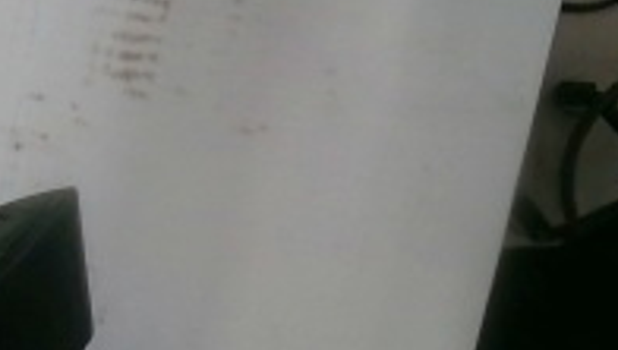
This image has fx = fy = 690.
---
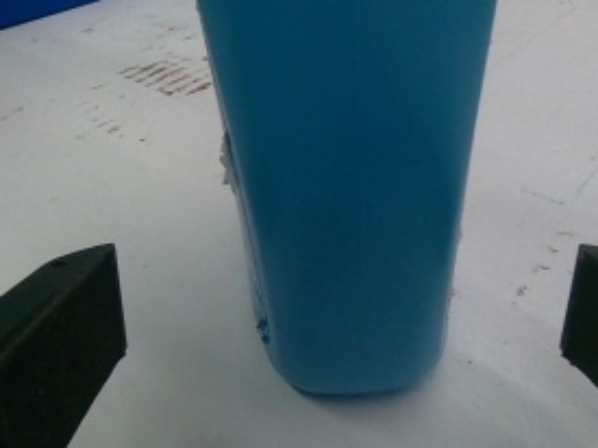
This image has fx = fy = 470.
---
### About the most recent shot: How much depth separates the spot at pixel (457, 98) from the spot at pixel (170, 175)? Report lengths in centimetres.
12.9 centimetres

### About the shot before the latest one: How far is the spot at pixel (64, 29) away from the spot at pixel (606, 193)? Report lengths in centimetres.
85.4 centimetres

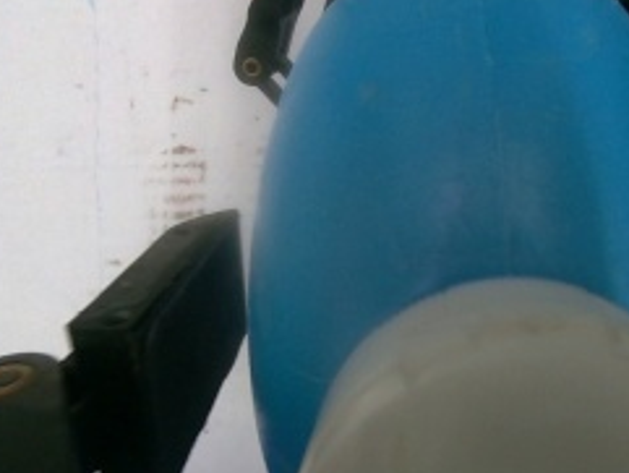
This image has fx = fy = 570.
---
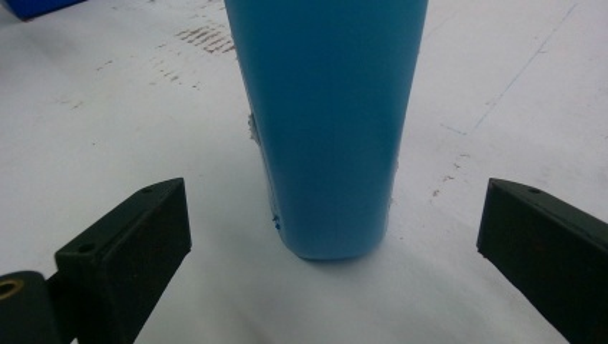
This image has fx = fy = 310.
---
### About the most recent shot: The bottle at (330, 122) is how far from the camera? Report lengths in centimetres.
7.3 centimetres

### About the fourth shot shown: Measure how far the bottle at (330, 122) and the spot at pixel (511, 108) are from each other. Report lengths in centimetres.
15.4 centimetres

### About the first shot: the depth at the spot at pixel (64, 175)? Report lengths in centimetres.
41.0 centimetres

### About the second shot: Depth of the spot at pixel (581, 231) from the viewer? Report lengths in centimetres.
14.7 centimetres

